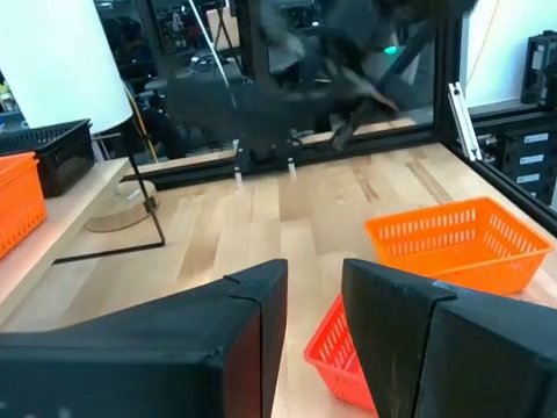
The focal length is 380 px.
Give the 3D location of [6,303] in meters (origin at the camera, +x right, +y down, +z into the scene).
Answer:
(-0.196, 0.068, 0.268)

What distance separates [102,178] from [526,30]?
3.41 metres

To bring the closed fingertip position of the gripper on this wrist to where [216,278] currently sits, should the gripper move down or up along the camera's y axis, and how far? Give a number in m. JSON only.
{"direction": "down", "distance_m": 0.069}

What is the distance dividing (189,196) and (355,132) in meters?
0.37

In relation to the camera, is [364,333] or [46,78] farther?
[46,78]

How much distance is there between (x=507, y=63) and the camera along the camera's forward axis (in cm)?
293.0

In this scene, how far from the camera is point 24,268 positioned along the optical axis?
0.981ft

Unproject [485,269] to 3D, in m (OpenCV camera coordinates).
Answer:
(0.194, 0.057, 0.347)

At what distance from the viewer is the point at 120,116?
1.995 feet

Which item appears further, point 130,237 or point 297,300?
point 130,237

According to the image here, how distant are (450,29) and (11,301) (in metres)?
0.71

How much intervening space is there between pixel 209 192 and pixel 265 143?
0.14 metres

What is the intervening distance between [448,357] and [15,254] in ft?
1.19

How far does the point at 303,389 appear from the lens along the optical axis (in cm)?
33.0

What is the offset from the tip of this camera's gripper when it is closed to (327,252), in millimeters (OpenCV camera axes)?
(54, 37, 385)

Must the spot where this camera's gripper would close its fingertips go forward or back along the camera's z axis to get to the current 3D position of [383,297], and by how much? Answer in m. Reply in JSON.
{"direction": "back", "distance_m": 0.030}

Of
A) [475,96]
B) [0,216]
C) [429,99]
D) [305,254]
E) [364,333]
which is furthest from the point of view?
[475,96]

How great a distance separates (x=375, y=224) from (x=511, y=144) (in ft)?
1.53

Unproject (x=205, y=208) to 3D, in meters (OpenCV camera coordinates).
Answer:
(-0.128, -0.001, 0.665)

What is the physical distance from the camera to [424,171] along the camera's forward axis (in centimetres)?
64.3

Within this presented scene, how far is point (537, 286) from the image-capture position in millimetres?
381

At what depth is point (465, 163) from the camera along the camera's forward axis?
0.65m

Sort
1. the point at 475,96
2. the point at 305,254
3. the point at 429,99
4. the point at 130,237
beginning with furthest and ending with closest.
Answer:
the point at 475,96
the point at 429,99
the point at 130,237
the point at 305,254

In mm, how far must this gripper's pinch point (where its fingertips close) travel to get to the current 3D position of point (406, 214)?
347

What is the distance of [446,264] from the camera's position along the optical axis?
1.416ft

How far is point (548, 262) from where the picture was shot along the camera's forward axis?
405 mm

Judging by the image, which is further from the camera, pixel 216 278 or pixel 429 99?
pixel 429 99
